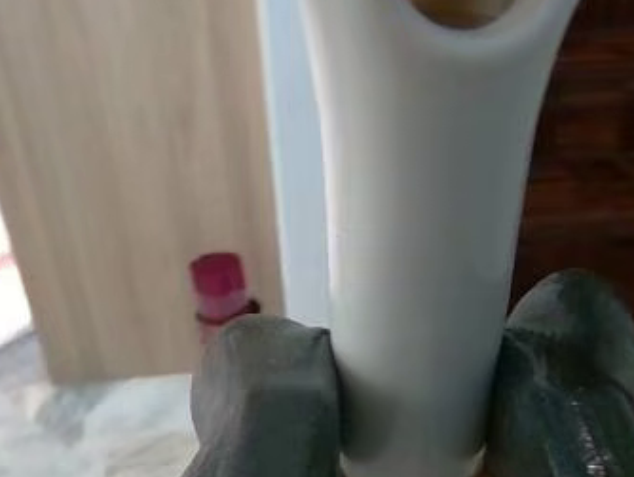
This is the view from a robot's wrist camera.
closer one? the point at column 469, row 377 / the point at column 139, row 35
=> Going with the point at column 469, row 377.
Distance from camera to the point at column 350, row 350: does it exceed 0.1 m? Return a boolean.
=> false
Distance from the point at column 139, row 35 to the point at column 469, row 377?
=> Best guess: 1.170 m.
Is the point at column 226, row 71 nearer the camera than the point at column 526, row 392, or is it the reverse?
=> The point at column 526, row 392 is closer to the camera.
Work out how far the point at column 526, row 392 is from the point at column 92, row 48.
=> My estimate is 1.197 m.
